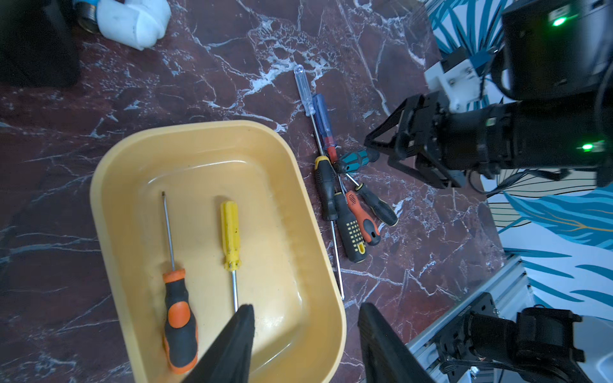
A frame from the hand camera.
### By how much, and which way, is the yellow-capped screwdriver @ (x=230, y=237) off to the side of the gripper? Roughly is fine.
Left by 3 inches.

### How long is a straight line from the fingertips to the orange-and-black screwdriver @ (x=179, y=326)? Roughly is fine.
6 inches.

### Along the gripper's forward direction, how far do the fingertips have left to the yellow-capped screwdriver @ (x=230, y=237)? Roughly is fine.
5 inches.

